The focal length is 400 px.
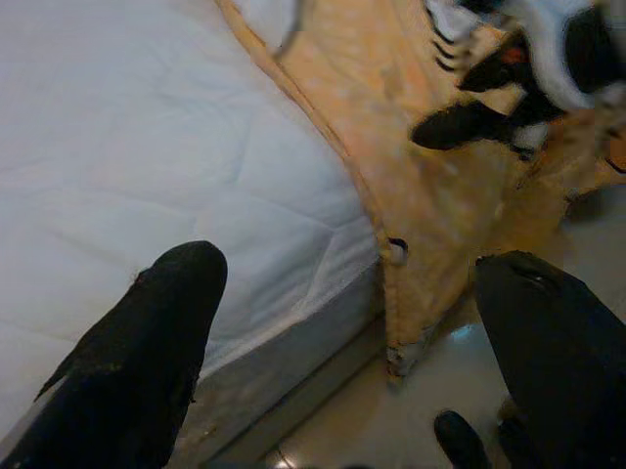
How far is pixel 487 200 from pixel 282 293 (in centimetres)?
23.3

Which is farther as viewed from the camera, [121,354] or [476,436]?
[476,436]

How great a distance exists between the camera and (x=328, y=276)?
347mm

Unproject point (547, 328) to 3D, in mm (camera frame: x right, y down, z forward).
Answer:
(41, 16, 71)

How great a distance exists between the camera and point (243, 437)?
0.52m

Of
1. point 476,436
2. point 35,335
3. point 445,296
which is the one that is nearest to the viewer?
point 35,335

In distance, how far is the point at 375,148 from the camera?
335mm

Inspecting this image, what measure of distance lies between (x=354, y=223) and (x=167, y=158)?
0.518 ft

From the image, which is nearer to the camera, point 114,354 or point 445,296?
point 114,354

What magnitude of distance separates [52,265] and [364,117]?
0.26 m

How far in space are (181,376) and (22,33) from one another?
0.47 meters

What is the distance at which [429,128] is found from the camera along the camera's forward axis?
31.0 centimetres

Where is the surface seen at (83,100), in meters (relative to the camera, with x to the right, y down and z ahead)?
(-0.197, -0.117, 0.338)

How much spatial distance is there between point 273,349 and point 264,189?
0.491ft

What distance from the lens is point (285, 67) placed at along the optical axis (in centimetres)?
34.8

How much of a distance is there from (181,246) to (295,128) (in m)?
0.25

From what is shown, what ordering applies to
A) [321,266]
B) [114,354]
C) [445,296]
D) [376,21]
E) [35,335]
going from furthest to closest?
[445,296] > [376,21] > [321,266] > [35,335] > [114,354]

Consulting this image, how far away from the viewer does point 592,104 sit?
22.9 centimetres

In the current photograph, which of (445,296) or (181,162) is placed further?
(445,296)

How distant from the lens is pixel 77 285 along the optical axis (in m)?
0.26

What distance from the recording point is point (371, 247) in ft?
1.20

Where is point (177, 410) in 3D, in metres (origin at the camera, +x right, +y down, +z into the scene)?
(-0.025, 0.032, 0.073)

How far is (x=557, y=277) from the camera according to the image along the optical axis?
0.258ft
